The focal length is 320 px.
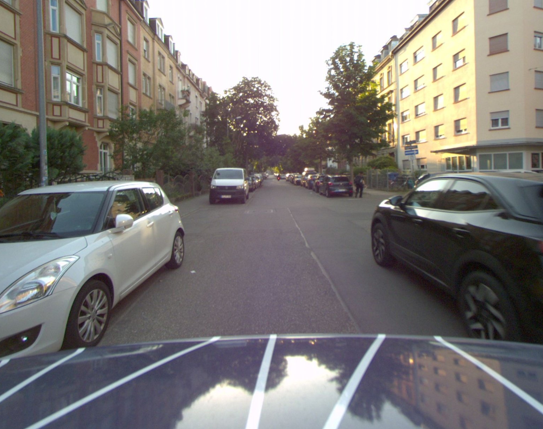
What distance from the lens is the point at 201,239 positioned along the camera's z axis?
8.40m

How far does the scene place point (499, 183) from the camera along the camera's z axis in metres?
17.5

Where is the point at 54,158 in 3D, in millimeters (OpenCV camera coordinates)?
(-5183, -1368, 7589)

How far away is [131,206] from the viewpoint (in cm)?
423

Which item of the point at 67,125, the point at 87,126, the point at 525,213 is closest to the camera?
the point at 525,213

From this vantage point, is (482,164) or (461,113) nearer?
(482,164)

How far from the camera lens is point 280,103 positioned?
41.3 m

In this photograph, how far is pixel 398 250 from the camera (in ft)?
14.0

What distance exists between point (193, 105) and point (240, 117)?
1059cm

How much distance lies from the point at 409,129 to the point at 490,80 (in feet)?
41.2

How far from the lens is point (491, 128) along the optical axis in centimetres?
2297

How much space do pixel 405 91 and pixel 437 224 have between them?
126ft

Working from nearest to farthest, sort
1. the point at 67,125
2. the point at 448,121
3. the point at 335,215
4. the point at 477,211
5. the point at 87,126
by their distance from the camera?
the point at 477,211 → the point at 335,215 → the point at 67,125 → the point at 87,126 → the point at 448,121

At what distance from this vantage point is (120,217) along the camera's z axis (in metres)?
4.44

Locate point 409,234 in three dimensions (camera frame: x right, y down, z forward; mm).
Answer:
(1682, 233, 3967)

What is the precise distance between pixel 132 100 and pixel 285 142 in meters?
19.9

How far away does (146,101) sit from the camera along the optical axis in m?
28.4

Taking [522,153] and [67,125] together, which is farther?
[522,153]

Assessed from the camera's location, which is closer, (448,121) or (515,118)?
(515,118)

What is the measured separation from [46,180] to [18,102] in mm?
9931

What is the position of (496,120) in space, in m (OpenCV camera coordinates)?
(16.73, -7.01, 22.96)

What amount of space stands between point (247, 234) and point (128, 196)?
4799mm

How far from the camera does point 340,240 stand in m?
7.64
